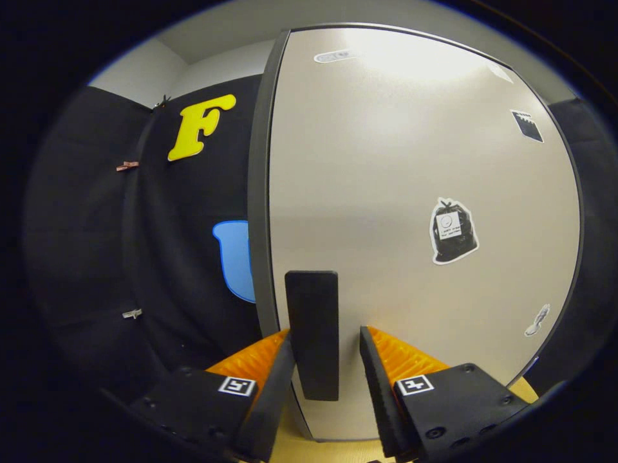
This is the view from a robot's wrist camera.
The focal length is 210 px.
Question: the depth at the spot at column 214, row 309? Round it. Tell me briefly.
Answer: Somewhere near 24 in.

Question: the depth at the spot at column 205, row 117? Round it. Tell me briefly.
Answer: Somewhere near 24 in.

Question: the depth at the spot at column 300, row 144? Round it. Tell me briefly.
Answer: Somewhere near 6 in.

Question: the depth at the spot at column 171, row 274? Round it. Tell me briefly.
Answer: Somewhere near 25 in.

Question: the depth at the spot at column 210, row 141? Round it. Tell me briefly.
Answer: Somewhere near 24 in.

